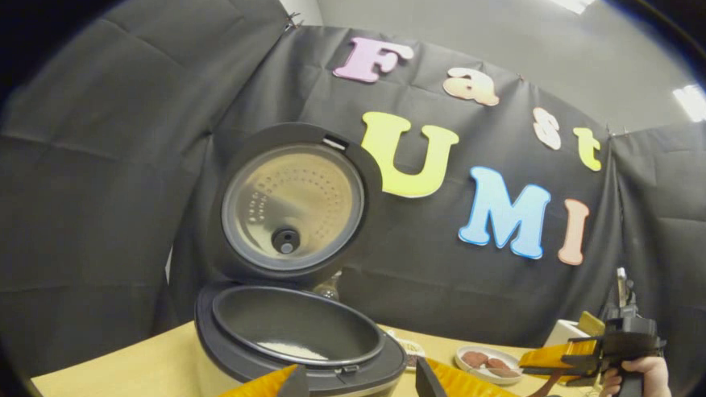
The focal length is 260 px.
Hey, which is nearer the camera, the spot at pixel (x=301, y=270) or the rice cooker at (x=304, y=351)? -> rice cooker at (x=304, y=351)
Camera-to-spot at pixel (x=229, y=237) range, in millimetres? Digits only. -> 347
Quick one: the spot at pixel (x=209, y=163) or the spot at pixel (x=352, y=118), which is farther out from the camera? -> spot at pixel (x=352, y=118)
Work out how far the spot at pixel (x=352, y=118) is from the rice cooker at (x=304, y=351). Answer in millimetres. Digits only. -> 934
